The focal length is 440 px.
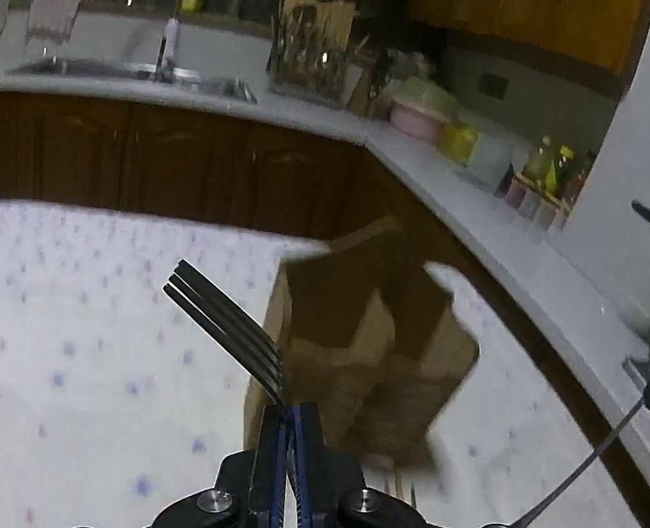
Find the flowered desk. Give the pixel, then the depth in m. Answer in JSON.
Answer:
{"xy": [21, 407], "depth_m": 0.267}

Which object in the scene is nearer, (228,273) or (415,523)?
(415,523)

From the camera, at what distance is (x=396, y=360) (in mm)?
290

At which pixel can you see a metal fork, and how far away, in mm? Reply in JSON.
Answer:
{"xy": [228, 327], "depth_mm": 112}

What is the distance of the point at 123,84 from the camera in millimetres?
1112

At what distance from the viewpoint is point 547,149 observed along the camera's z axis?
120.7cm

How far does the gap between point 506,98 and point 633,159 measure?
32.99 inches

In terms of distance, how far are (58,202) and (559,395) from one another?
1378 mm

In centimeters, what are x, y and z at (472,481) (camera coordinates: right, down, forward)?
(14.1, 19.7, 35.6)

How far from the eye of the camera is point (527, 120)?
140.4cm

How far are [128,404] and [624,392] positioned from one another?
611 mm

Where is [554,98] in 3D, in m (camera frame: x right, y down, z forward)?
(0.791, -0.577, 1.290)

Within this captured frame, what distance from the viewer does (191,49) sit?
4.962 ft

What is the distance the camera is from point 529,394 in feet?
1.643

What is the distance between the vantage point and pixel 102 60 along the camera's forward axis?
1437 millimetres

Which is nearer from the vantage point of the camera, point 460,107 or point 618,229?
point 618,229

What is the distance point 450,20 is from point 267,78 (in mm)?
749

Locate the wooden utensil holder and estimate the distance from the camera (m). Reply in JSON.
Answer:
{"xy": [363, 363], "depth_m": 0.279}

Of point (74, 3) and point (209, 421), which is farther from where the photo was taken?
point (74, 3)

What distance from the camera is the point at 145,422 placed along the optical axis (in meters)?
0.306
